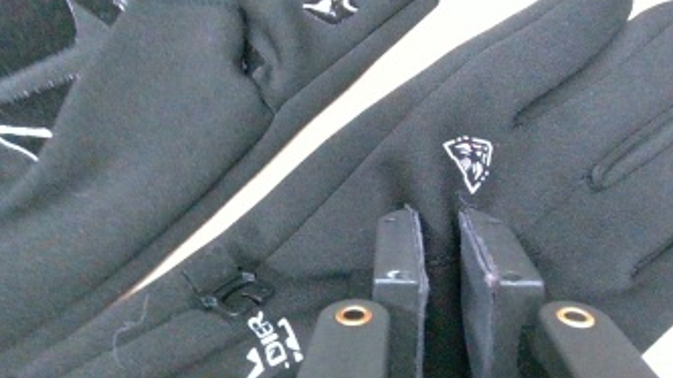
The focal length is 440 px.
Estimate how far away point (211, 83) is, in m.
0.117
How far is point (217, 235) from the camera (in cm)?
9.7
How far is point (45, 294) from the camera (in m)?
0.090
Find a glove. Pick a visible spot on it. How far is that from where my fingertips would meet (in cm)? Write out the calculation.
Where the fingertips would meet: at (428, 238), depth ≈ 11.2 cm
Glove: at (211, 75), depth ≈ 12.0 cm
Forward = object depth - fingertip depth = 12.0 - 11.2 = 0.8 cm
Right of the fingertips ≈ -5.9 cm
Down from the fingertips ≈ -4.4 cm
Total distance = sqrt(forward^2 + right^2 + down^2) = sqrt(0.8^2 + (-5.9)^2 + (-4.4)^2) = 7.4 cm
